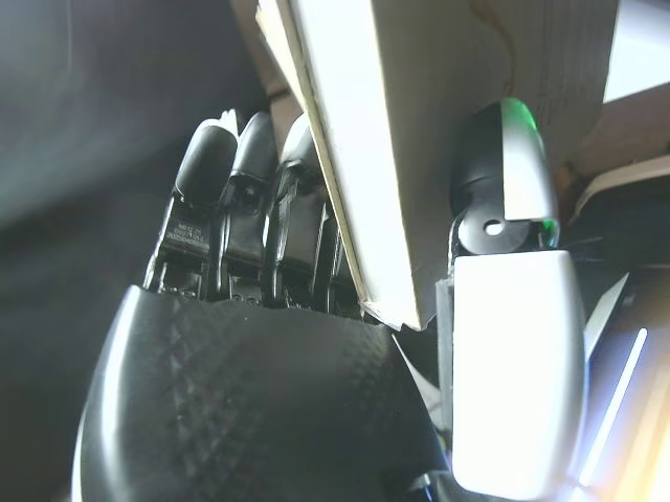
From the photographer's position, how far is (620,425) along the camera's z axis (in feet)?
1.73

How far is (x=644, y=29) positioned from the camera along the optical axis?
0.38 meters

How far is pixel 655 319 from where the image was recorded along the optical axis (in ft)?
2.07

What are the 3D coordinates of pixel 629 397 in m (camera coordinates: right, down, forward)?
(0.462, 0.197, 0.549)

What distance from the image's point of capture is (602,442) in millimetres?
525

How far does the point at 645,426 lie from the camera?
505 mm

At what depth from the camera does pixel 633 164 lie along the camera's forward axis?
81.8 centimetres

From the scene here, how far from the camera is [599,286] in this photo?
90.4cm

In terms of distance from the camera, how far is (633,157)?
80.7 centimetres

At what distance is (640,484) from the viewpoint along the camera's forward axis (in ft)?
1.50
